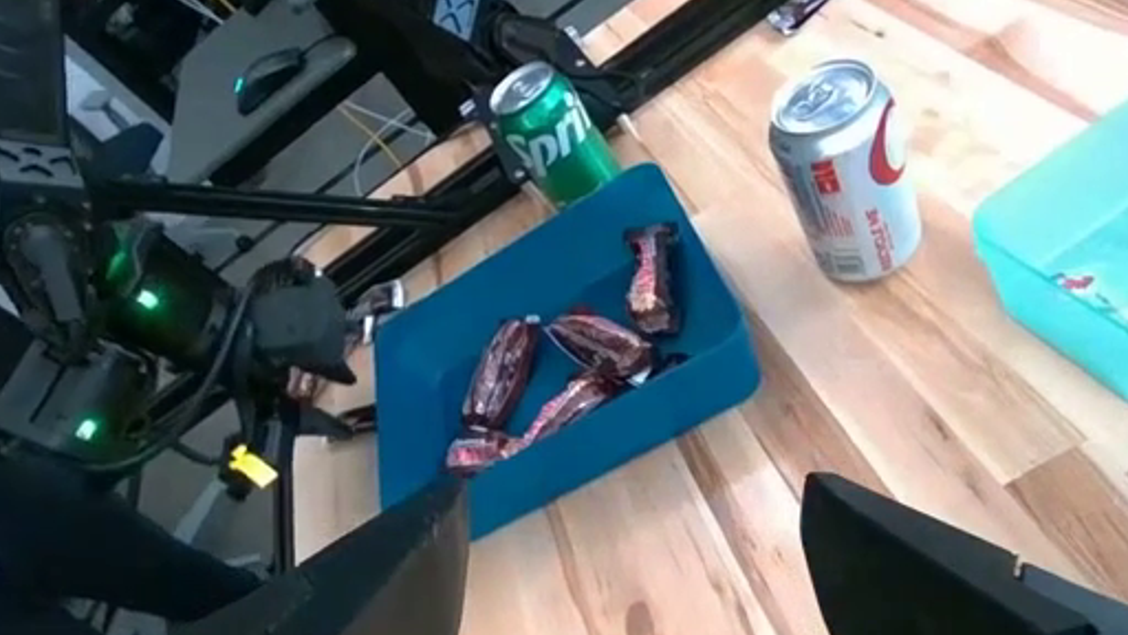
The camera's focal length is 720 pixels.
What size is the can at (836, 135) along its longest edge?

12.6 centimetres

